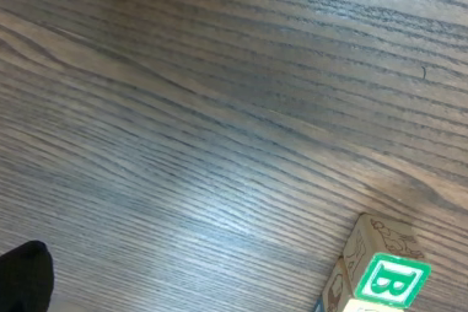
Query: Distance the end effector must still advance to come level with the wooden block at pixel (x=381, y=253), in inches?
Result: I'd say 2.7 in.
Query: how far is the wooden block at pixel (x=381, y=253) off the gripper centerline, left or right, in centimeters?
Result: Approximately 5.9 cm right.
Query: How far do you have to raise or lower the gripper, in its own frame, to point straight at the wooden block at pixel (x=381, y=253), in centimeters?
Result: You'd move 6.3 cm down.
